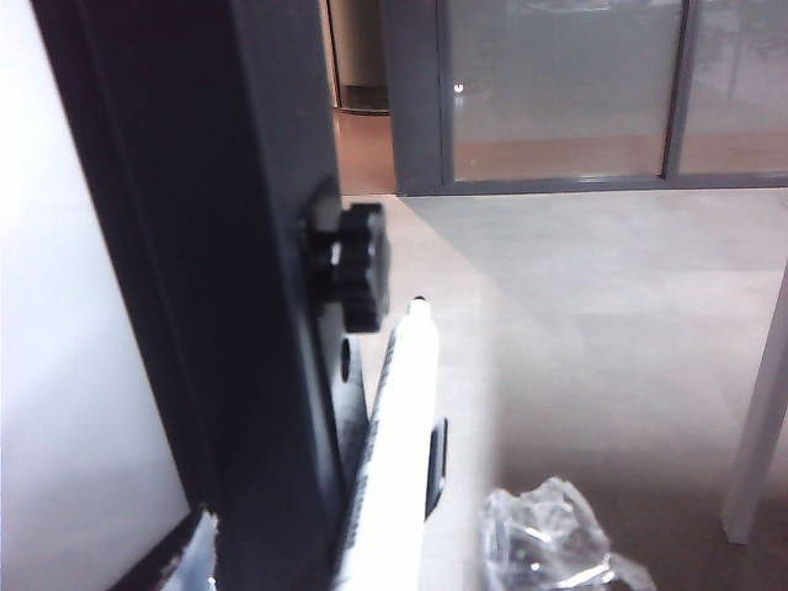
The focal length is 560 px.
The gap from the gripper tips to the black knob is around 0.039 m.
